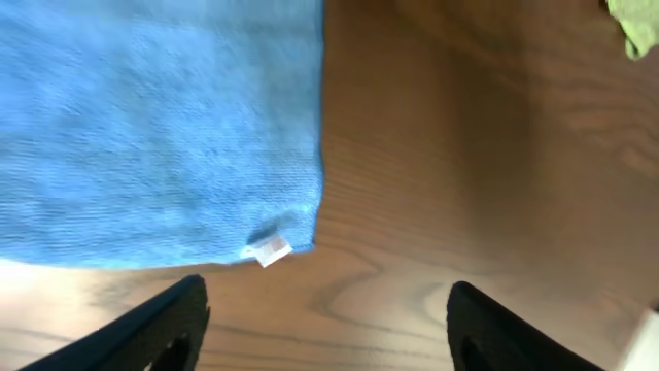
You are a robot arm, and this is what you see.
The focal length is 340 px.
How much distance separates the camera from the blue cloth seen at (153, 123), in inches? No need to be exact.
Approx. 7 inches.
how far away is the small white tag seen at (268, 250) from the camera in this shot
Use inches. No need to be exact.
Approx. 8 inches.
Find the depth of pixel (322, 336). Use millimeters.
Approx. 266 millimeters.
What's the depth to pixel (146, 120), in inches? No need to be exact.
Approx. 7 inches.
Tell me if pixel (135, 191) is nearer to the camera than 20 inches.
Yes.
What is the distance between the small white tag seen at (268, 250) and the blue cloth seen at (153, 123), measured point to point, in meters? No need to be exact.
Approx. 0.10 meters.
